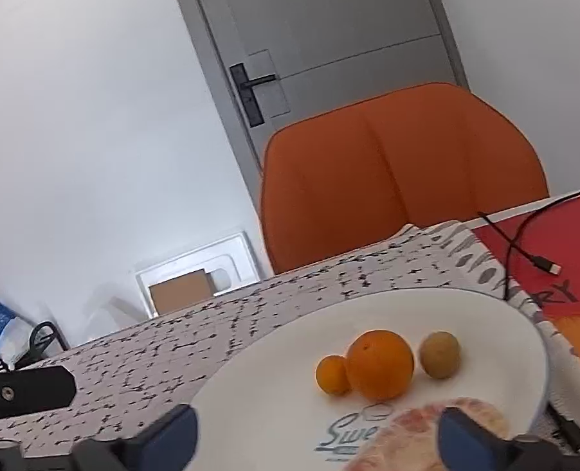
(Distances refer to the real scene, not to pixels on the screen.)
The distance separating pixel (x=38, y=127) and pixel (x=366, y=45) is roughly 4.2 feet.
The distance separating pixel (x=433, y=97) and pixel (x=78, y=227) is roughly 4.9 feet.
The distance separating pixel (x=341, y=289) and pixel (x=219, y=207) is roughly 4.5 feet.
From the lens, pixel (x=38, y=127) is about 5.6 feet away.
From the lens, pixel (x=78, y=227) is about 5.9 feet away.
Of pixel (x=219, y=207) and pixel (x=341, y=289), the lower depth value goes to pixel (x=341, y=289).
Measured from the camera, pixel (x=256, y=378) is 1.0 feet away.
Pixel (x=433, y=97) appears at a camera distance of 2.6 feet.
